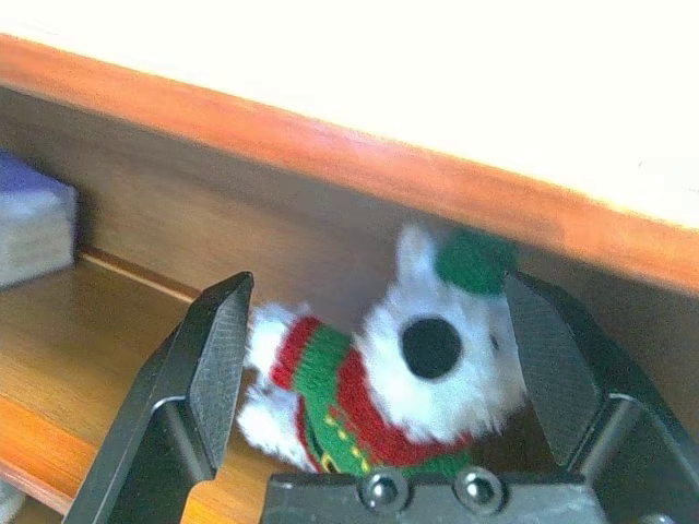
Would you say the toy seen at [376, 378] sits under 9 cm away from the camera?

No

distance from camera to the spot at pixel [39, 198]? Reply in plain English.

Its depth is about 28 cm.

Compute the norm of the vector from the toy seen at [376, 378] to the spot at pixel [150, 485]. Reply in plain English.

About 9 cm apart.

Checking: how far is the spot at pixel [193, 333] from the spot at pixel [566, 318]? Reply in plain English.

That's roughly 7 cm.

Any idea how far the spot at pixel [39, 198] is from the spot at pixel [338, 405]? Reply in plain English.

I get 25 cm.

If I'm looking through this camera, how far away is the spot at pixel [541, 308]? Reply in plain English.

Roughly 9 cm from the viewpoint.

